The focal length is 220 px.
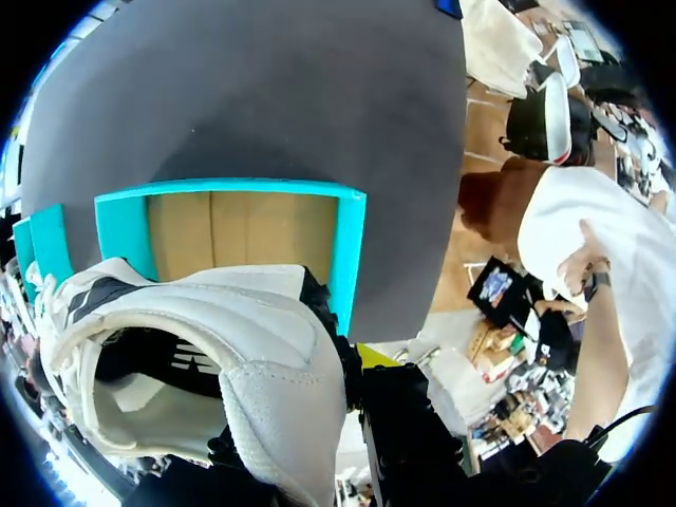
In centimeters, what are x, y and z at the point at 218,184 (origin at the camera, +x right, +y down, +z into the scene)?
(-12.1, -7.6, 19.7)

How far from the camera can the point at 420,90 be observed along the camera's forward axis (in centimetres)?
29.9

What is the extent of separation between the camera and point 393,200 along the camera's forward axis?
1.216ft

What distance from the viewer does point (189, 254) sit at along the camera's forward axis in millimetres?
344

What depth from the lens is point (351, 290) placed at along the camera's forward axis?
0.264 metres

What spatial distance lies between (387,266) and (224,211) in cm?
30.7

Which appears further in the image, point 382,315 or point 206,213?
point 382,315

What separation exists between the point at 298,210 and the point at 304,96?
7.58 inches

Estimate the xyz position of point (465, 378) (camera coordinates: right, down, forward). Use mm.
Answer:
(1501, 1394, 2007)

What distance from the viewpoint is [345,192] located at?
0.219 m

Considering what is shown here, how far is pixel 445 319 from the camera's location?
150.9 cm

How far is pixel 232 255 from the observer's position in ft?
1.177

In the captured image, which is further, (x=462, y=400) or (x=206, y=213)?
(x=462, y=400)

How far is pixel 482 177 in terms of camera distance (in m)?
0.548

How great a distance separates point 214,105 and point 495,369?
2287mm

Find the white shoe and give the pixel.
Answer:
(212, 350)

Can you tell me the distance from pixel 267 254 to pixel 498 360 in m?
2.067

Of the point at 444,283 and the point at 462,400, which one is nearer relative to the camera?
the point at 444,283
